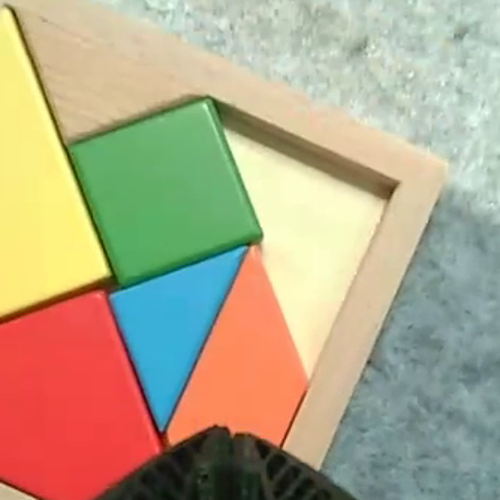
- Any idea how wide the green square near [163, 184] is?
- 3.5 cm.
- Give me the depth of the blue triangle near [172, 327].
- 15.5 cm.
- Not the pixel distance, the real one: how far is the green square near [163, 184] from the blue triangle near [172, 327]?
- 3.3 cm.
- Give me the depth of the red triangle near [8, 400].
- 15.3 cm.
